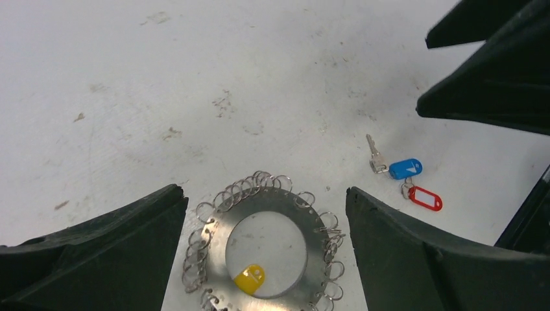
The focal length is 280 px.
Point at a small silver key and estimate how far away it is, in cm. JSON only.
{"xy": [379, 165], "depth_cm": 35.6}
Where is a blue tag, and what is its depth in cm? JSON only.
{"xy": [405, 168], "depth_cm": 35.9}
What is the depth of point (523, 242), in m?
0.361
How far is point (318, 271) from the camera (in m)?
0.295
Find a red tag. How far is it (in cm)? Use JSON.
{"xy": [425, 197], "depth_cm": 35.4}
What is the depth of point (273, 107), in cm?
34.9
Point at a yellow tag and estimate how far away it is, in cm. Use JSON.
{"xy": [249, 280], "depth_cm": 27.8}
